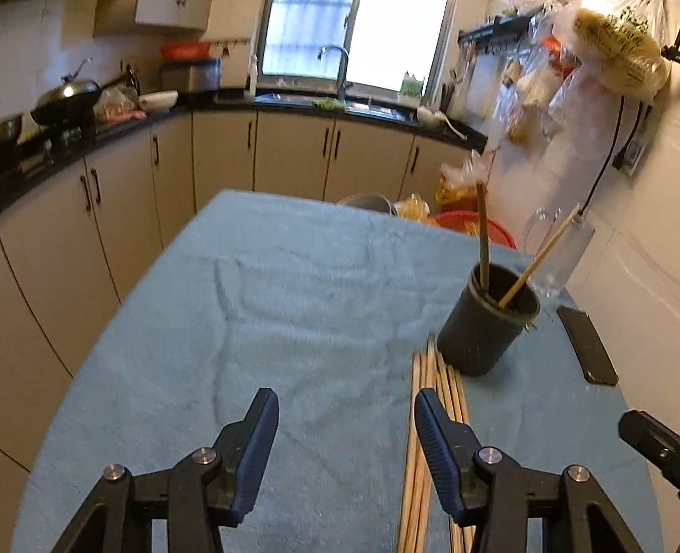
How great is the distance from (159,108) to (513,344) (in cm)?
147.7

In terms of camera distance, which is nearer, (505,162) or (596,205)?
(596,205)

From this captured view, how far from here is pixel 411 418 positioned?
0.844ft

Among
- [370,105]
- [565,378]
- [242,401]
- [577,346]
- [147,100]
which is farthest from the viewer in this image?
[370,105]

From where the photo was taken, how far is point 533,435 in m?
0.253

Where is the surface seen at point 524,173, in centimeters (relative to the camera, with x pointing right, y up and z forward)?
(64.0, 38.1, 93.8)

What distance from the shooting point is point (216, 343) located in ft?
0.946

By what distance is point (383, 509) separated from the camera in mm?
187

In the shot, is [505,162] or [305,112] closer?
[505,162]

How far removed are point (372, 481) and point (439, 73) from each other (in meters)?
2.066

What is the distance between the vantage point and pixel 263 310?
1.098 ft

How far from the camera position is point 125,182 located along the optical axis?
3.148 feet

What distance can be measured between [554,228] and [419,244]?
0.797 feet

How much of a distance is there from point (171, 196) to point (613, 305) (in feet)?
5.555

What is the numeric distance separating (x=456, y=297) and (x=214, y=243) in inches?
13.58

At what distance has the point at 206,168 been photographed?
4.870 ft

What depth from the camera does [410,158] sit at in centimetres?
139.0

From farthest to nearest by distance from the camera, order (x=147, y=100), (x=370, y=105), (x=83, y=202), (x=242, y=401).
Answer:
(x=370, y=105)
(x=147, y=100)
(x=83, y=202)
(x=242, y=401)

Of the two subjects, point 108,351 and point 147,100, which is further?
point 147,100

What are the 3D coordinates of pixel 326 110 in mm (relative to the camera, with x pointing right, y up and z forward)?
(-62, 756, 1293)

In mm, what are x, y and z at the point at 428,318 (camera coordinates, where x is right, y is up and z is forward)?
(108, -50, 371)

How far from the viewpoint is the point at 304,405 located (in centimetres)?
25.2

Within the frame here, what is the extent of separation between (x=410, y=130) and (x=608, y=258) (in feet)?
3.429
